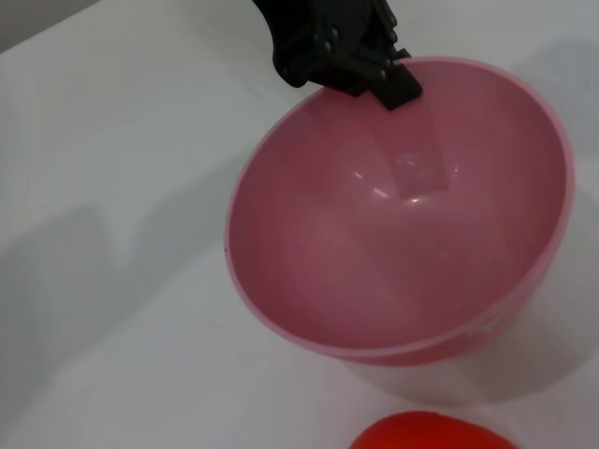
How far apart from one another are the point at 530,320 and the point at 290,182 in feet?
0.452

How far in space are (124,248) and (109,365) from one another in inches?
3.23

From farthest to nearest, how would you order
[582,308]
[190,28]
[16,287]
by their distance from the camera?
[190,28] → [16,287] → [582,308]

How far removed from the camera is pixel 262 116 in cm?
41.6

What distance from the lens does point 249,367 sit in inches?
11.69

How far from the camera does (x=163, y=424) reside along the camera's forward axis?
0.291 meters

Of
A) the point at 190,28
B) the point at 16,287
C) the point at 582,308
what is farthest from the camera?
the point at 190,28

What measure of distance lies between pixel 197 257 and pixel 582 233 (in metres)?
0.218

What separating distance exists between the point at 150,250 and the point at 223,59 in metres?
0.194

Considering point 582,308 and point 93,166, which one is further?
point 93,166

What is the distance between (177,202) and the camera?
38.5cm

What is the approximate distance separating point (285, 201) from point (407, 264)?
72 millimetres

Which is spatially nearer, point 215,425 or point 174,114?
point 215,425

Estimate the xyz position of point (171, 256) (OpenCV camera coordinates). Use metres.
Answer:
(-0.084, 0.019, 0.356)

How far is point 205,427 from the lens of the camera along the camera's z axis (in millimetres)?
284

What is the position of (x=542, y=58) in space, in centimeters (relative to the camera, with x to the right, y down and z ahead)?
(15.5, -11.0, 37.6)

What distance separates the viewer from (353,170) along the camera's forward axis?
0.310 m

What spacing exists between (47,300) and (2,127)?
0.717 ft

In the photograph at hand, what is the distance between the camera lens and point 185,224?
1.214 ft

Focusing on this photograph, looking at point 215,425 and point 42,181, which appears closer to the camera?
point 215,425

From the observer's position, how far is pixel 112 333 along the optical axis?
0.333 metres

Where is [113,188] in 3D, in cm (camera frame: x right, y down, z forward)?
(-13.9, -2.7, 41.2)

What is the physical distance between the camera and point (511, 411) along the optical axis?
0.833 feet
